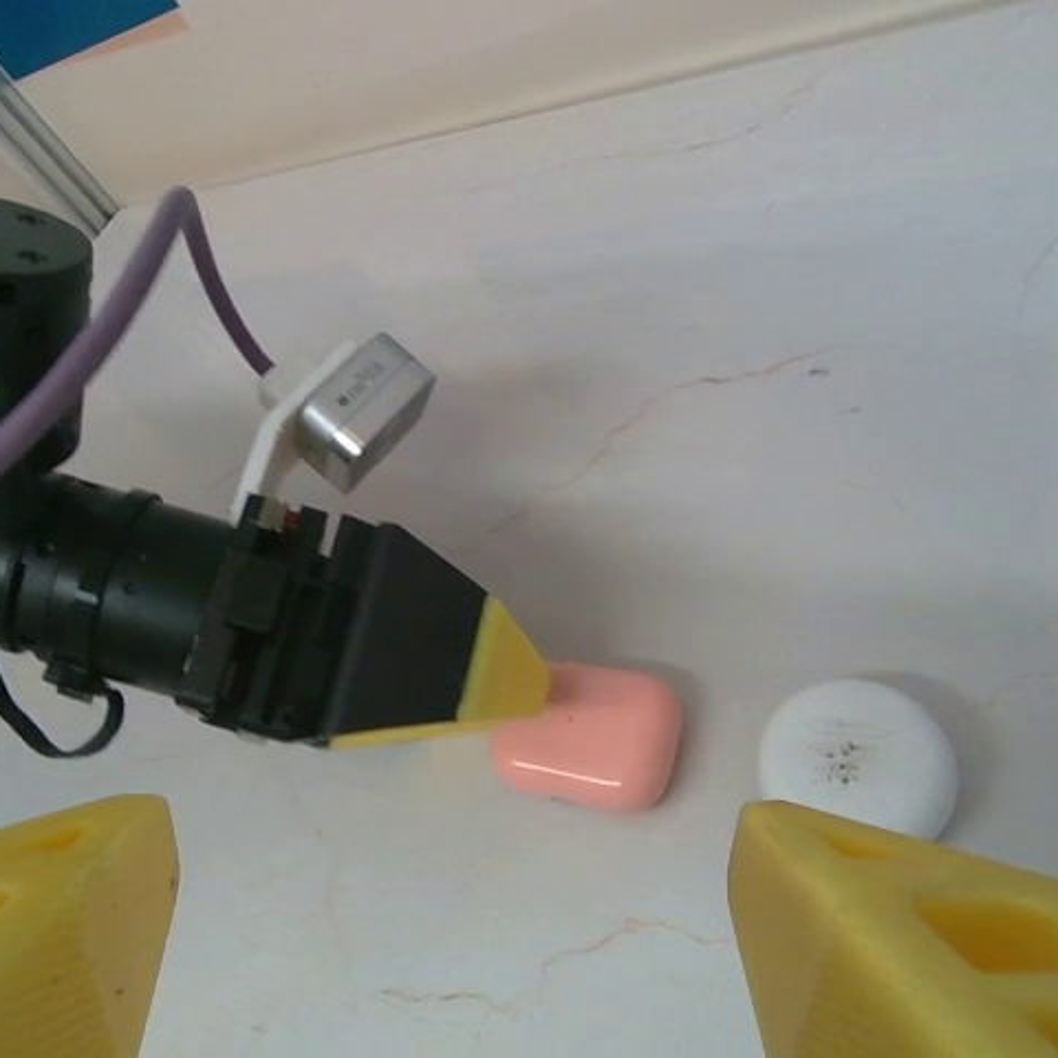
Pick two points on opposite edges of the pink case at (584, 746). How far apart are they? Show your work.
Actual size ≈ 4.2 cm
Opposite edges: (573, 803), (600, 669)
Apparent size = √((600 - 573)² + (803 - 669)²) = 137 px
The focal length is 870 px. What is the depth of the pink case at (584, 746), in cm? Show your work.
Depth = focal length × actual size / apparent size = 870 × 4.2 / 137 = 26.7 cm
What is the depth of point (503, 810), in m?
0.286
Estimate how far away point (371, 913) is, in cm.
28.7
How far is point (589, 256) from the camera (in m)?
0.436
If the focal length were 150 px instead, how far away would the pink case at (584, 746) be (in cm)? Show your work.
Depth = focal length × actual size / apparent size = 150 × 4.2 / 137 = 4.6 cm
